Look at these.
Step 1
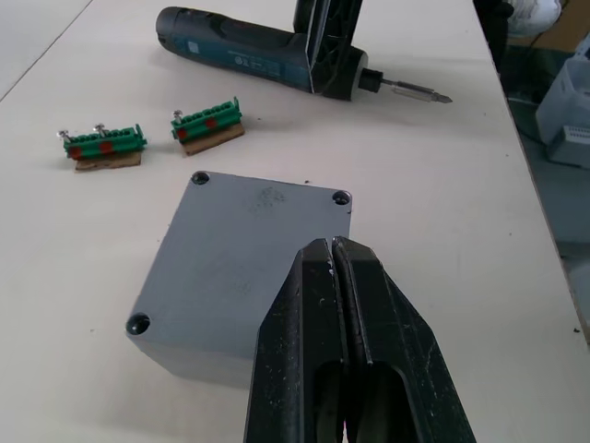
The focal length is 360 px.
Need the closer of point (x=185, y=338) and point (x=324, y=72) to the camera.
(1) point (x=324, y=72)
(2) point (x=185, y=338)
2
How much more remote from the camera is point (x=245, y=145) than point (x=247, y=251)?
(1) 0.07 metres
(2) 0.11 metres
2
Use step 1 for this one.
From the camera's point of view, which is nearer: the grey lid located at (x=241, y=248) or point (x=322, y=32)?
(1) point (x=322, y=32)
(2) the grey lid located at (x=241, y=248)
2
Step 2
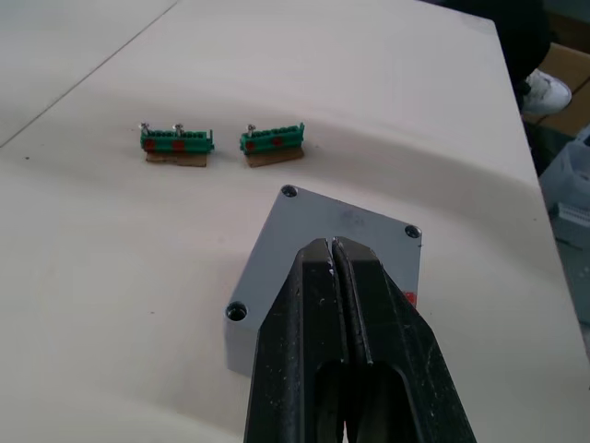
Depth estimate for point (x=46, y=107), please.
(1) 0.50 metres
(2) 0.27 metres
2
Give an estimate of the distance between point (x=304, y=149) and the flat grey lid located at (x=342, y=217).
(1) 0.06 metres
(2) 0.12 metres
2
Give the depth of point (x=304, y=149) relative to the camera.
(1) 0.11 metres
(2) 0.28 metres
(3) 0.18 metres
2
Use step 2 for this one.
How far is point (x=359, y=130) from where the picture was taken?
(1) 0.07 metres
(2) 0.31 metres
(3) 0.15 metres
2
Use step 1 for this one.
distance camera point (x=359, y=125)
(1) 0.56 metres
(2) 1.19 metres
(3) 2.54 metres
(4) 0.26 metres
4
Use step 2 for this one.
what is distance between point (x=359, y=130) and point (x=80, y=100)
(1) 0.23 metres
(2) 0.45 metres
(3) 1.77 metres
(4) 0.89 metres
1
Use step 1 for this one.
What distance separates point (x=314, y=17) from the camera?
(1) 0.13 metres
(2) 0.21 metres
2
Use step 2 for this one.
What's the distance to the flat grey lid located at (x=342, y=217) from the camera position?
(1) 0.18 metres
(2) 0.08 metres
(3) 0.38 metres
1
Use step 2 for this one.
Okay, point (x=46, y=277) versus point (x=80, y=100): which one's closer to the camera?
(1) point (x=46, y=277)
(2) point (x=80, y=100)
1
